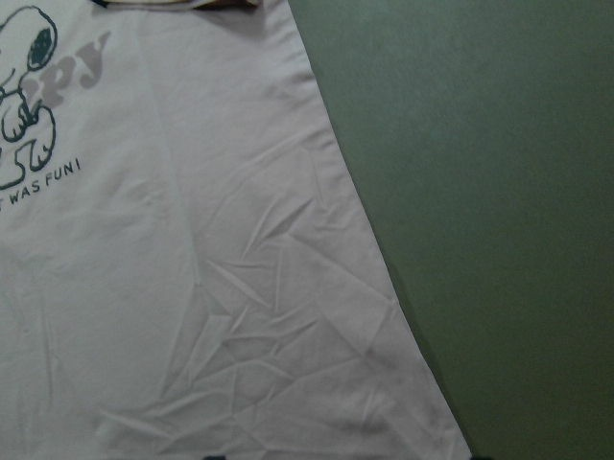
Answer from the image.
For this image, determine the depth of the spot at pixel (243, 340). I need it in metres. 0.270 m
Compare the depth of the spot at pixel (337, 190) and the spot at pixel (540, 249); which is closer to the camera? The spot at pixel (540, 249)
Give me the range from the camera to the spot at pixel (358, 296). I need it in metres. 0.256 m
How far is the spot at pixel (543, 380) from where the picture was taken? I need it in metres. 0.221 m
